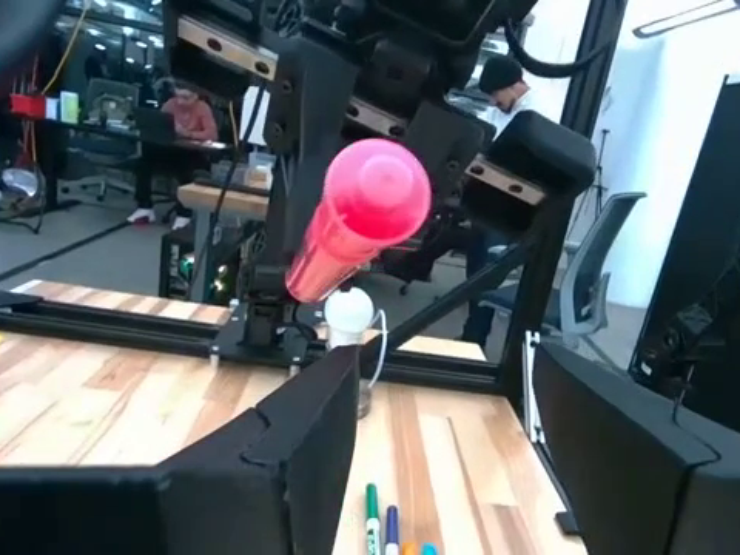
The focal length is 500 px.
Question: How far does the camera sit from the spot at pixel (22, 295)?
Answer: 74.5 centimetres.

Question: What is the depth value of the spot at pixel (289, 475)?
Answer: Estimated at 6.1 centimetres.

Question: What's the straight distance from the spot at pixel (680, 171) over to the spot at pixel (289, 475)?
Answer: Looks like 383.1 centimetres.

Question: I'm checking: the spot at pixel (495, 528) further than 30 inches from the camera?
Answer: Nope.

